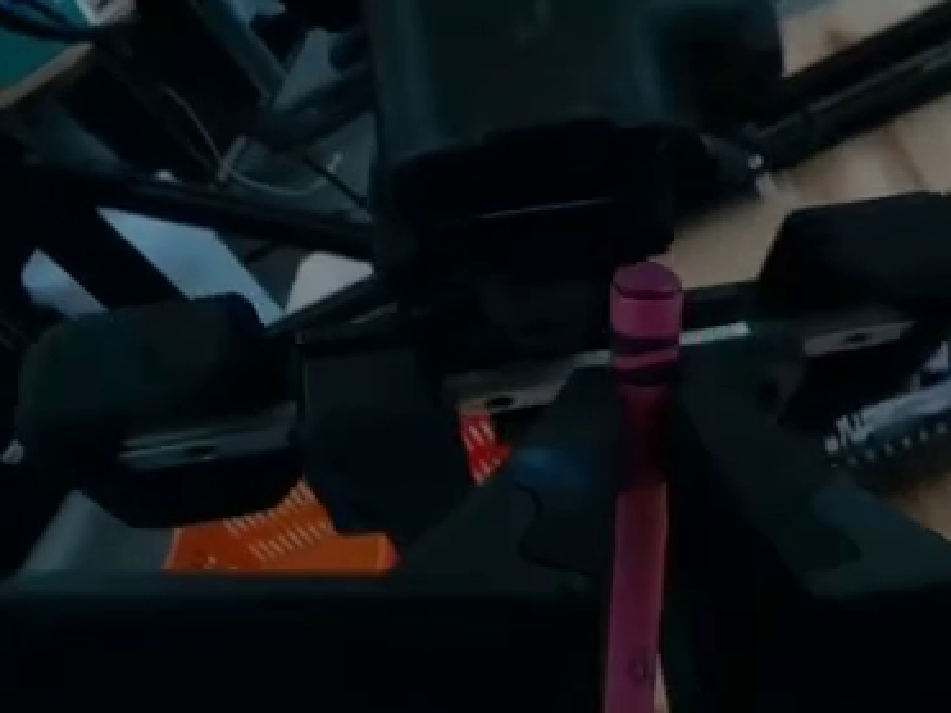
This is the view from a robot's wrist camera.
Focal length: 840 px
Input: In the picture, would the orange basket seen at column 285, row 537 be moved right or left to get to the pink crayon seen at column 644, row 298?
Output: Right.
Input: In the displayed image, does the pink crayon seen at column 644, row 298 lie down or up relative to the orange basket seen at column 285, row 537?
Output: Up.
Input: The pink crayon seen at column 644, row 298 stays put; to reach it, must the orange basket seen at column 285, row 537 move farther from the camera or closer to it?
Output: Closer.
